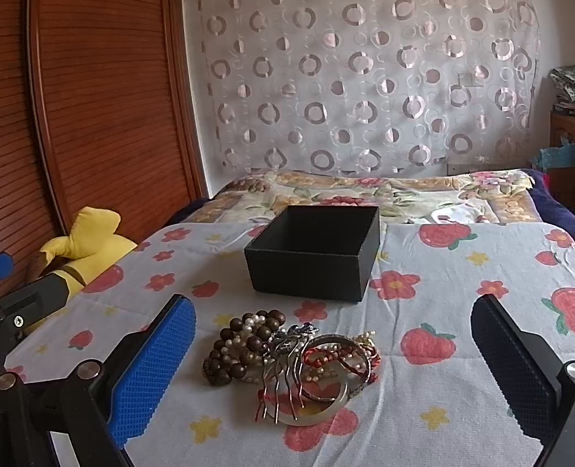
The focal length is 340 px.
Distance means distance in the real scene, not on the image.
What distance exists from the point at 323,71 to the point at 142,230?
149.1cm

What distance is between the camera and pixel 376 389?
0.240 meters

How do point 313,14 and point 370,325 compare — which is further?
point 313,14

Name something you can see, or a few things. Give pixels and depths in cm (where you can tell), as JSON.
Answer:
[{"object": "metal hair comb", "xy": [283, 384], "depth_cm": 26.2}, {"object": "silver bangle", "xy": [367, 364]}, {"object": "strawberry-print bedsheet", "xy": [446, 428], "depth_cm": 19.2}]

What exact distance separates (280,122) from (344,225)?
1.926 metres

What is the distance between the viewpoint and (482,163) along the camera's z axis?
1.904 metres

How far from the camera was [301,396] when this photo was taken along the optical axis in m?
0.248

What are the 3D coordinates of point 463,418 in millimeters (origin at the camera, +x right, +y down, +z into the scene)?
(119, 136, 194)

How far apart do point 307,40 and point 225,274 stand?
76.94 inches

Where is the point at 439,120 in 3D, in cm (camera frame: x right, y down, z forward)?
(94.7, -70.7, 190.0)

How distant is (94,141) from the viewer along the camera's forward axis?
3.108 feet

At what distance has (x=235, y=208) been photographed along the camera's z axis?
1303 millimetres

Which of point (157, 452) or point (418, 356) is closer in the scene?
point (157, 452)

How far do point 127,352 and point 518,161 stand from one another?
2368 mm

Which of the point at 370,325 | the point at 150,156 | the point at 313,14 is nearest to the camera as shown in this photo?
the point at 370,325

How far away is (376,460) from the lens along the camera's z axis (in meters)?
0.184

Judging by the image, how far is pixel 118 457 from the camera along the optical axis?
47 millimetres

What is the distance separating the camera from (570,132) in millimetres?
1406
